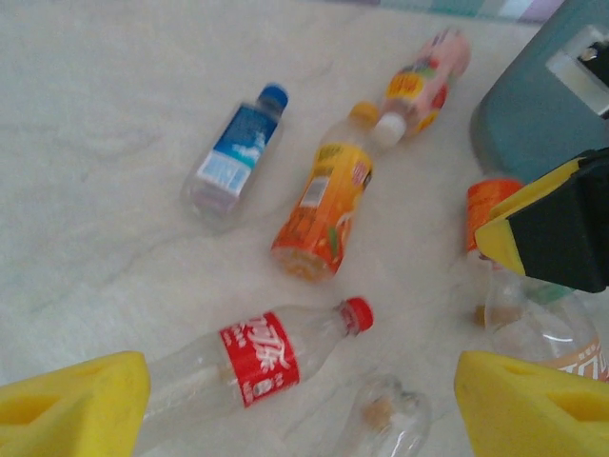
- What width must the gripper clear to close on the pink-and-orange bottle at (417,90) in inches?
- 2.5 inches
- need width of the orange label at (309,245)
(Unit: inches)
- 2.0 inches
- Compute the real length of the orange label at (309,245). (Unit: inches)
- 5.3 inches
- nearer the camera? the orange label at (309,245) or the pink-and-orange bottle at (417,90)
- the orange label
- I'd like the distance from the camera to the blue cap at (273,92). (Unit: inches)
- 15.4 inches
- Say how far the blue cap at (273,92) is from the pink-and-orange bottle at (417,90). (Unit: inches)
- 6.2 inches
